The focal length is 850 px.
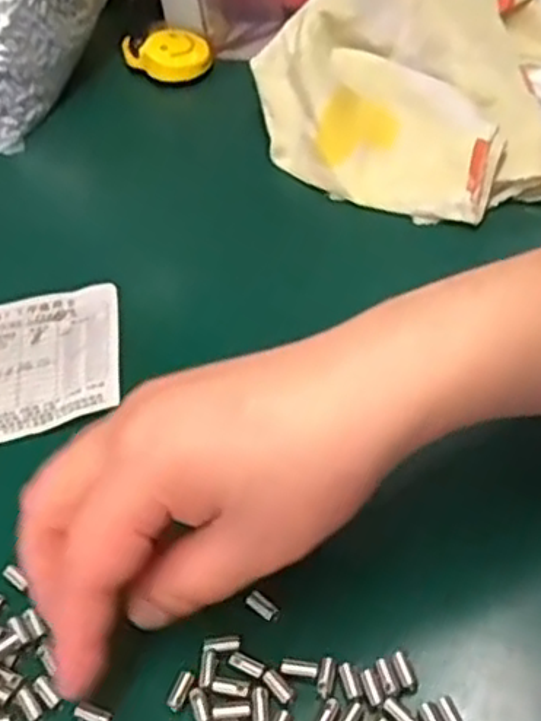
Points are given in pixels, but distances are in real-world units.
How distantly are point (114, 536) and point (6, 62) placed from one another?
381 mm

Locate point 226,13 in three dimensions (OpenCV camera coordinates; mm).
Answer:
(-28, -236, 621)

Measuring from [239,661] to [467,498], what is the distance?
4.80 inches

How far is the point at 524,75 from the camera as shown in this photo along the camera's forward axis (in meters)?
0.477

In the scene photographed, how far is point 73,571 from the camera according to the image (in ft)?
0.805

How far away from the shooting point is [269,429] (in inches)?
9.35

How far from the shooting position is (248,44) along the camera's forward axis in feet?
1.895

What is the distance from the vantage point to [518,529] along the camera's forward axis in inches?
13.22

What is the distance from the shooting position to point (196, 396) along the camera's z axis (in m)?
0.246

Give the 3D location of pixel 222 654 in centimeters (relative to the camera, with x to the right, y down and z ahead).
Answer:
(-1.6, 10.1, 28.5)

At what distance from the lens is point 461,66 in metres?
0.460

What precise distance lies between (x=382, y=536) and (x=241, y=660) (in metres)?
0.100

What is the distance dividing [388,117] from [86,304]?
7.22 inches

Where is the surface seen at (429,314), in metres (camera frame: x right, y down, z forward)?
(0.049, -0.013, 0.258)

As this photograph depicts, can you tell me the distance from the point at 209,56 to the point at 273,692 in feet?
1.400

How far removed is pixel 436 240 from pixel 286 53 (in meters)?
0.135

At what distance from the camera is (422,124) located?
0.453 metres

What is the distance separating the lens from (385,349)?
9.91 inches
